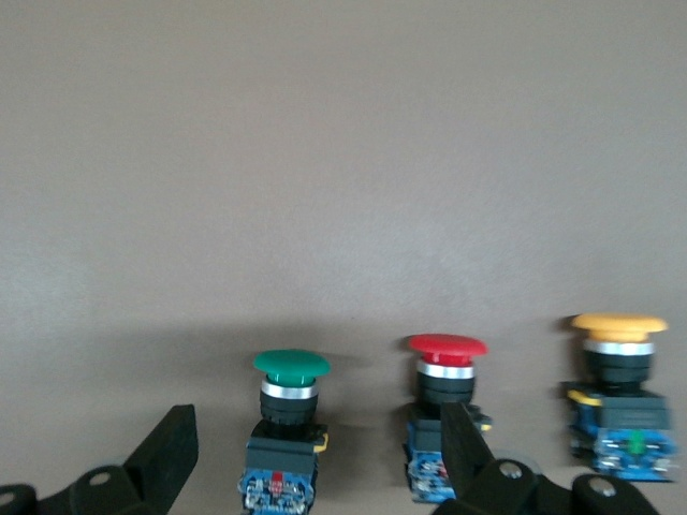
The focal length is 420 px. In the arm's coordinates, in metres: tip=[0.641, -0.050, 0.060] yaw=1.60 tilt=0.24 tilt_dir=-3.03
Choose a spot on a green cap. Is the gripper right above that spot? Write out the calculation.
Green cap: pixel (290, 367)
Spot straight below the gripper: (327, 383)
Error right in the image ~ -0.017 m
Error up in the image ~ 0.012 m
Image right, in the arm's axes = (cos(yaw), sin(yaw)) = (cos(1.60), sin(1.60)) = (-0.029, 1.000)
Image up, in the arm's axes = (-sin(yaw), cos(yaw)) = (-1.000, -0.029)
Move = error right * image right + error up * image up = -0.017 * (-0.029, 1.000) + 0.012 * (-1.000, -0.029) = (-0.012, -0.017) m
New position = tip + move = (0.641, -0.050) + (-0.012, -0.017) = (0.629, -0.067) m
Distance to move = sqrt((-0.012)**2 + (-0.017)**2) = 0.021 m
Lined up (within 0.02 m)? 0.021 >= 0.02, so no
